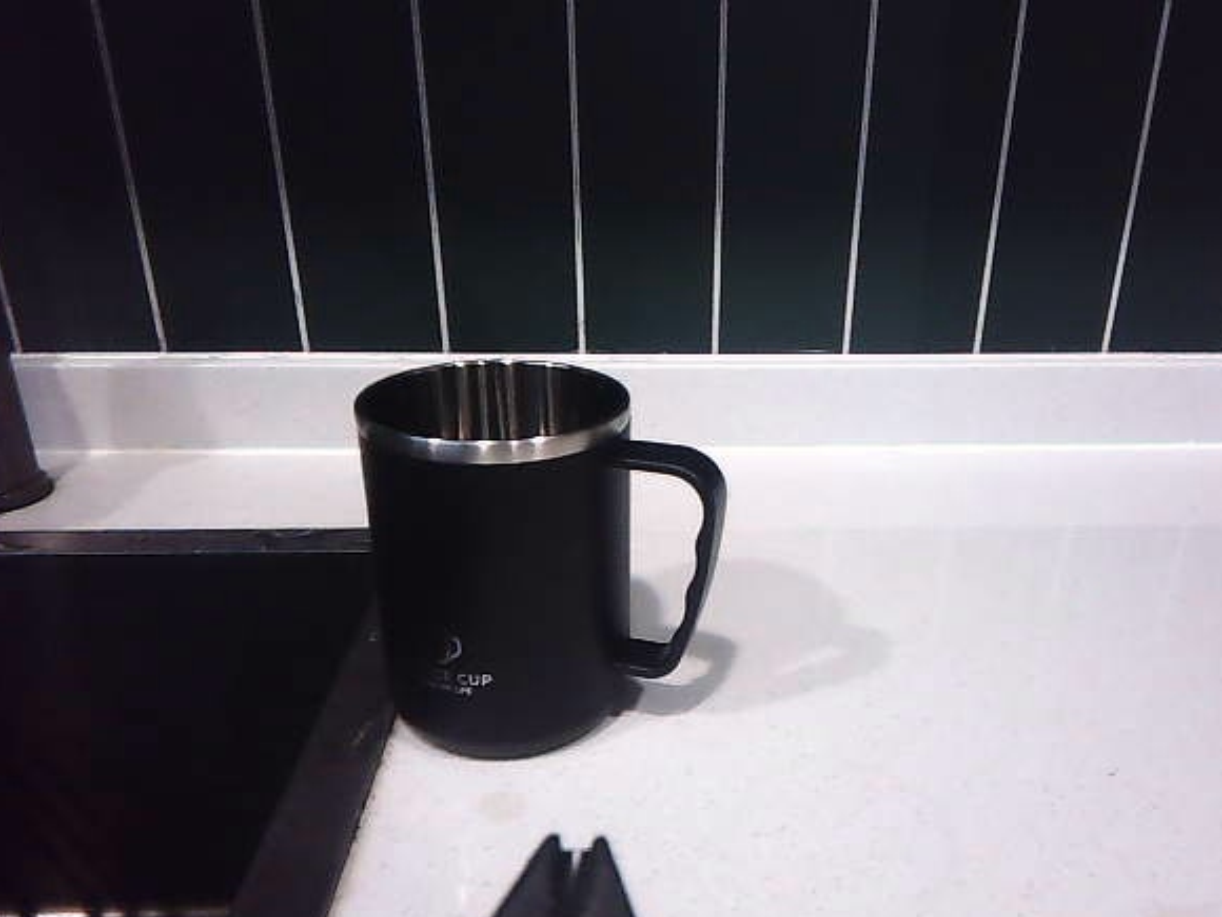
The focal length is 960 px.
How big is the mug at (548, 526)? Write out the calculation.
Actual size ≈ 12.8 cm
Edge pixels: (529, 363), (574, 738)
Size in the image = √((574 − 529)² + (738 − 363)²) = 378 px
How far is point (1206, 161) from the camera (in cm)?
52.3
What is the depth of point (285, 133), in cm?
49.2
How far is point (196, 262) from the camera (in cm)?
51.6
